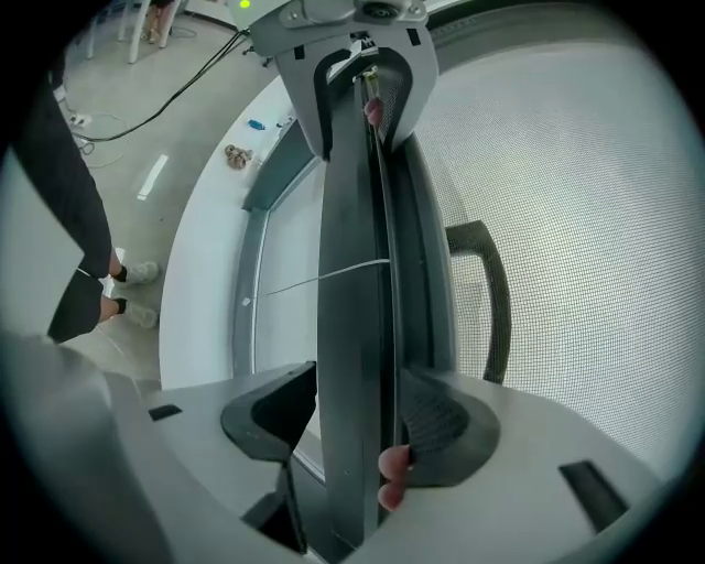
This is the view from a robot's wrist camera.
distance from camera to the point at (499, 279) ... 9.7 cm
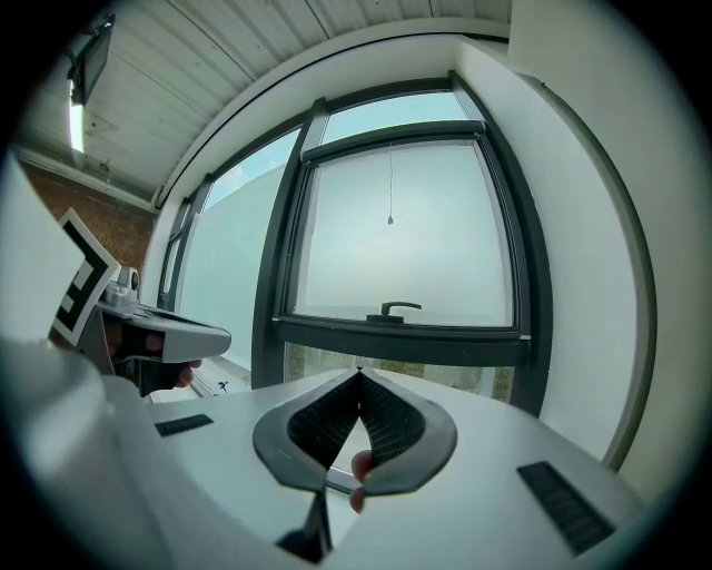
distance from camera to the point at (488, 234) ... 47.4 cm
